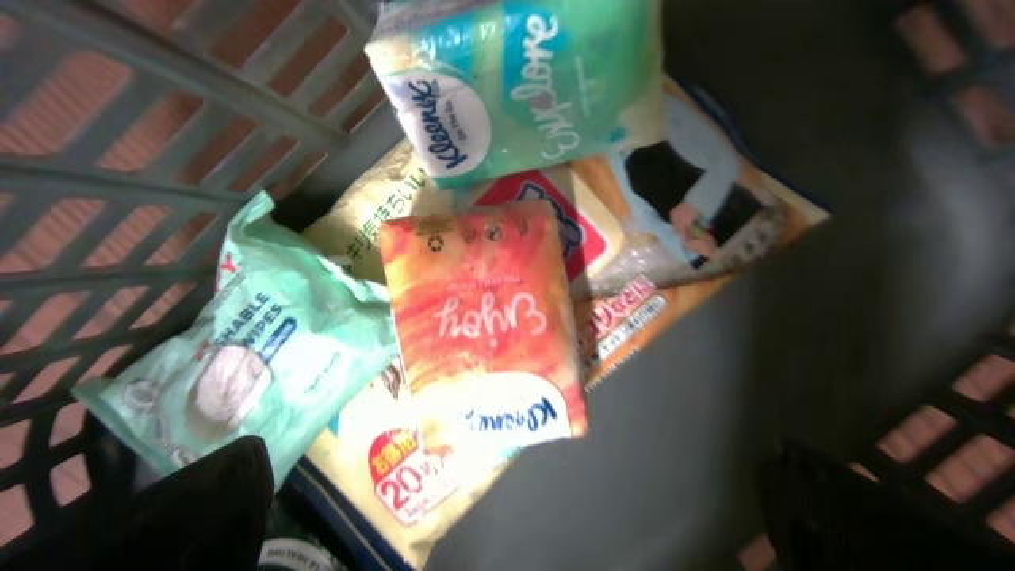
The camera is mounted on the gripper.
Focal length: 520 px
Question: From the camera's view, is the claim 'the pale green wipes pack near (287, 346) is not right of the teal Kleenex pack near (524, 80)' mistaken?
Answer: no

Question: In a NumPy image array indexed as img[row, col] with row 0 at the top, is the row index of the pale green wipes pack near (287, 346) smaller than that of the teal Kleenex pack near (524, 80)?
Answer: no

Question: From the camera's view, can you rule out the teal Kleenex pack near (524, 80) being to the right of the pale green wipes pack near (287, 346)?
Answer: no

